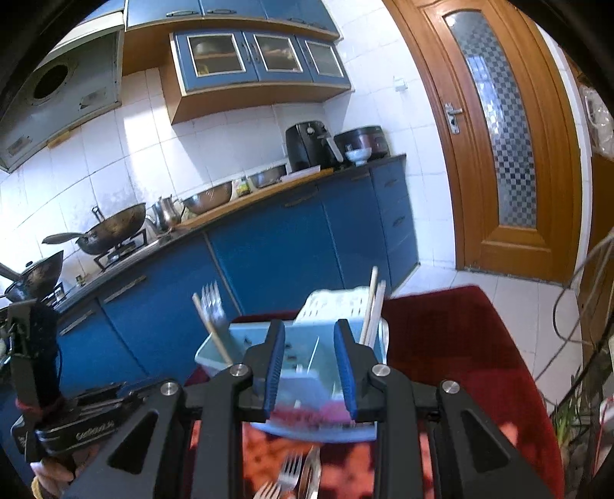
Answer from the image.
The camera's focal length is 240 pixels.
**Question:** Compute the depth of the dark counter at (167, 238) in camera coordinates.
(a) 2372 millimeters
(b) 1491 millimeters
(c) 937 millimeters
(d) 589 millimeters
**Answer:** d

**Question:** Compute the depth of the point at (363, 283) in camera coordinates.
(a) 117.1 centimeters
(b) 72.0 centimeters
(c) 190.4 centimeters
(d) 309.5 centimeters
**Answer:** a

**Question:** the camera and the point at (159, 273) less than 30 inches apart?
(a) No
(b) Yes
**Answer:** b

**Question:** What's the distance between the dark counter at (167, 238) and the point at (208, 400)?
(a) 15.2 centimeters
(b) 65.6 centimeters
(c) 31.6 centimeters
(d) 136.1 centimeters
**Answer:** b

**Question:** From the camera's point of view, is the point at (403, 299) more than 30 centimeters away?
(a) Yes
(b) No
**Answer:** a

